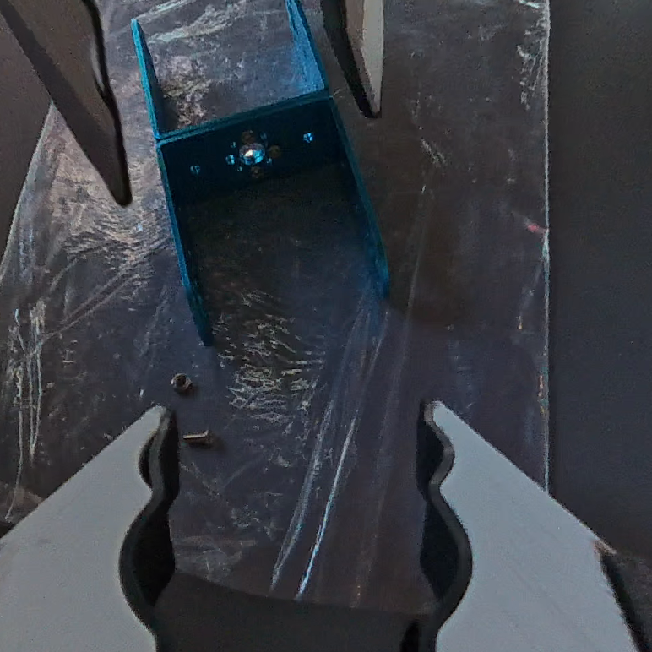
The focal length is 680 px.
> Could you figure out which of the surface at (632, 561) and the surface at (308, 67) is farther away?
surface at (308, 67)
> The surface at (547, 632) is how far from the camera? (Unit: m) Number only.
0.075
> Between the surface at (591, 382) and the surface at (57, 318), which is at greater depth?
surface at (57, 318)
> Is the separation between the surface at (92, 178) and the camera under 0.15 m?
nope
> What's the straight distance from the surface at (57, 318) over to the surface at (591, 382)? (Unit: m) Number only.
0.164
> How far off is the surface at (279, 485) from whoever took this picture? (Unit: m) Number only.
0.183
